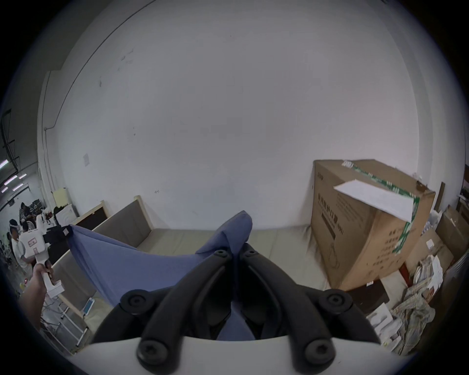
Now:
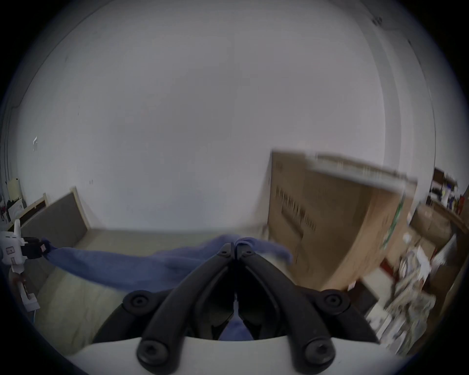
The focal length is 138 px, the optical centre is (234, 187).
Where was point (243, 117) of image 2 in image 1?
[288, 136]
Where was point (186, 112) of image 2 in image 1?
[241, 135]
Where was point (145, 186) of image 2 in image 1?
[209, 195]
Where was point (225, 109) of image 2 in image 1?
[273, 130]
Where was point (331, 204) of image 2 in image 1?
[353, 216]
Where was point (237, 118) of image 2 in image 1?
[284, 137]
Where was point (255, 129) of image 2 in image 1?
[299, 145]
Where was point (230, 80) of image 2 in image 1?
[274, 103]
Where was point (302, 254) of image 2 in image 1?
[334, 251]
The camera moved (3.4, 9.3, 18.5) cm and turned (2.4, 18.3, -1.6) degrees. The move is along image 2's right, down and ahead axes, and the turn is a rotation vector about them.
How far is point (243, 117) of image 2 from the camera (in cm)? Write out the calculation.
In image 1: (288, 136)
Lens distortion: too large to triangulate
Estimated depth ~ 66.8 cm
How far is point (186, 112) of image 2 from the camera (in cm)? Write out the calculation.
In image 1: (241, 135)
Lens distortion: too large to triangulate
Estimated depth ~ 62.4 cm
